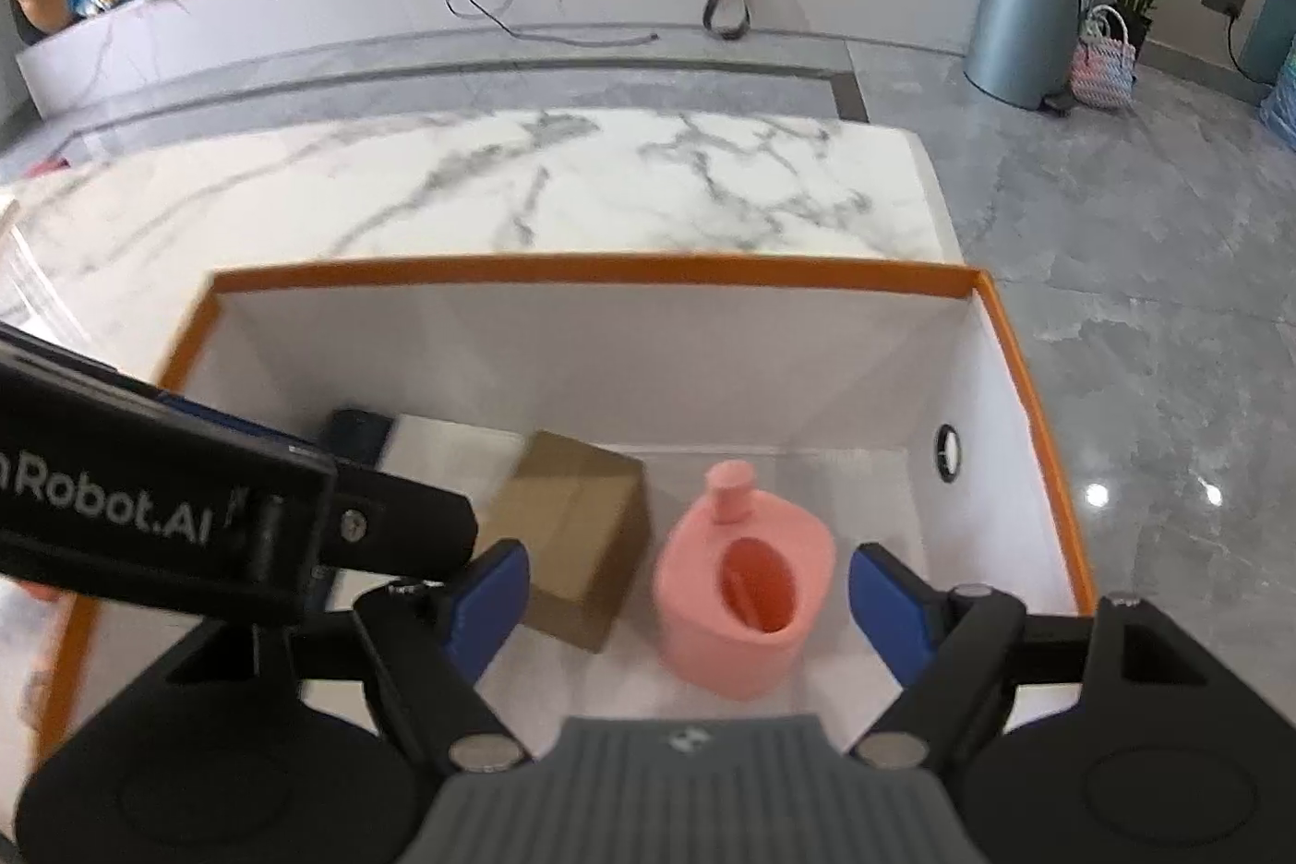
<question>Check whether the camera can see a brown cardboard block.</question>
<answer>Yes</answer>
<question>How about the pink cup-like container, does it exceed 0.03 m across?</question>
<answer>Yes</answer>
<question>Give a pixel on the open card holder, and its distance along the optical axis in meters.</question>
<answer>Open card holder not visible</answer>
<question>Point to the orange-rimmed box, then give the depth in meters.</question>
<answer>x=592, y=271, 0.230 m</answer>
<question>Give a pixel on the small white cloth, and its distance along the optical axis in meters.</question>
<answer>No small white cloth visible</answer>
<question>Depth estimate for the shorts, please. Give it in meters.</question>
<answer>Can't see any shorts</answer>
